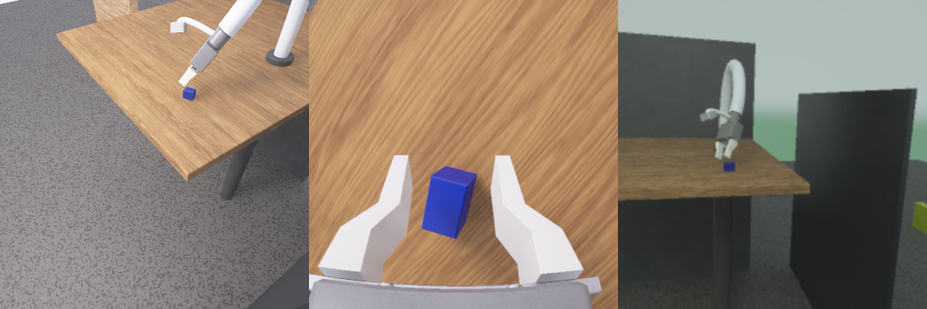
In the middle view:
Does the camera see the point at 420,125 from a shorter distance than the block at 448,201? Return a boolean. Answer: false
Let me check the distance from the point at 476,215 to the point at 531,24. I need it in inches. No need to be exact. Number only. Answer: 5
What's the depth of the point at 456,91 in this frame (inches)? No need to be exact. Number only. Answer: 6
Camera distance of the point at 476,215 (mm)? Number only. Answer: 173
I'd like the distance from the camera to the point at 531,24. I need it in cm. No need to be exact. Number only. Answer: 15
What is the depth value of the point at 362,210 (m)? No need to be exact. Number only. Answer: 0.19
